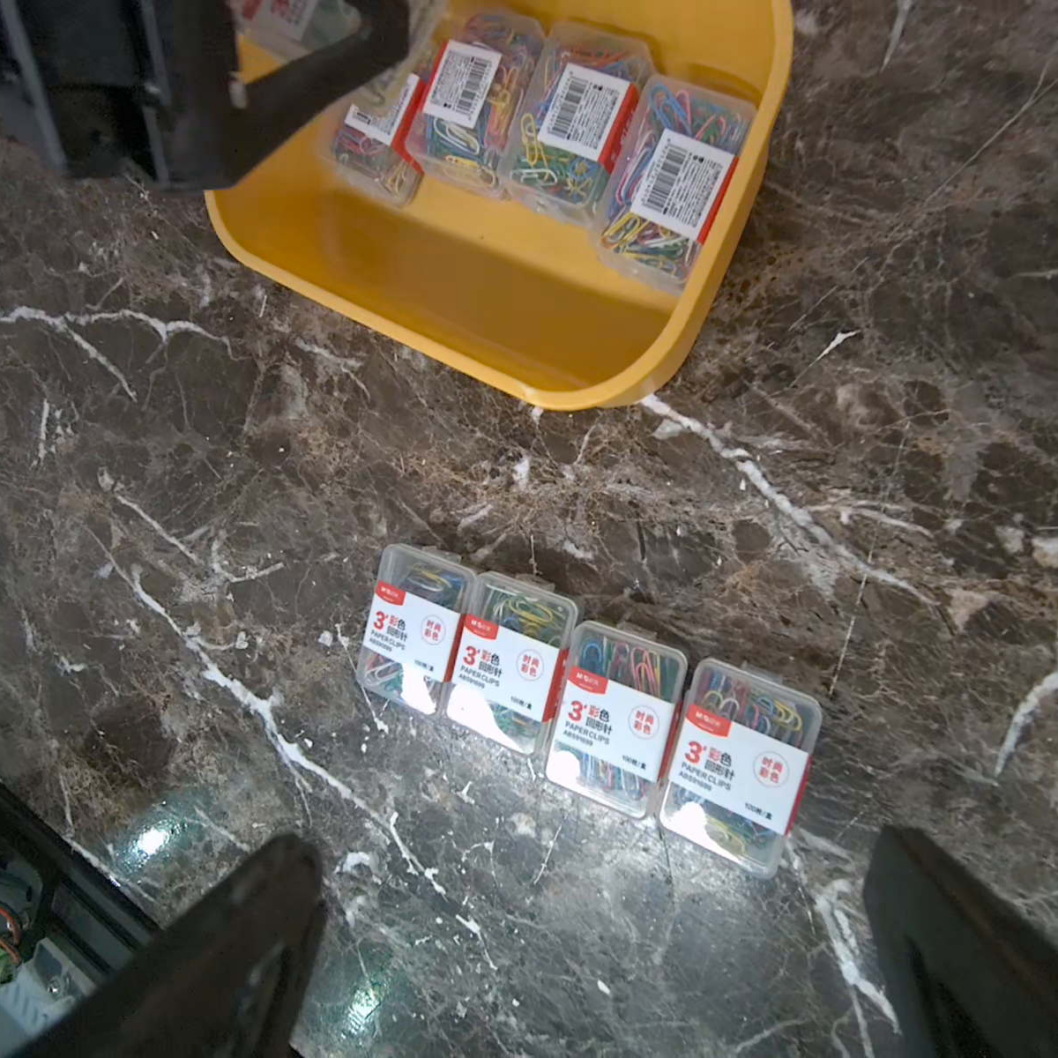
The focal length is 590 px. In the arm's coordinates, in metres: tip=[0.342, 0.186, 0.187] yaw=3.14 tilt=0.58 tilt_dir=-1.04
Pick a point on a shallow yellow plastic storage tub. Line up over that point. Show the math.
Shallow yellow plastic storage tub: at (488, 284)
Spot straight below the gripper: (716, 668)
Gap right in the image ≈ -0.113 m
Gap up in the image ≈ 0.167 m
Image right, in the arm's axes = (cos(yaw), sin(yaw)) = (cos(3.14), sin(3.14)) = (-1.000, 0.002)
Image up, in the arm's axes = (-sin(yaw), cos(yaw)) = (-0.002, -1.000)
Move = gap right × image right + gap up × image up = -0.113 × (-1.000, 0.002) + 0.167 × (-0.002, -1.000) = (0.113, -0.167) m
Target = tip + move = (0.342, 0.186) + (0.113, -0.167) = (0.455, 0.019) m
Distance to move = √(0.113² + (-0.167)²) = 0.202 m
Lined up before moving (within 0.02 m)? 0.202 ≥ 0.02, so no
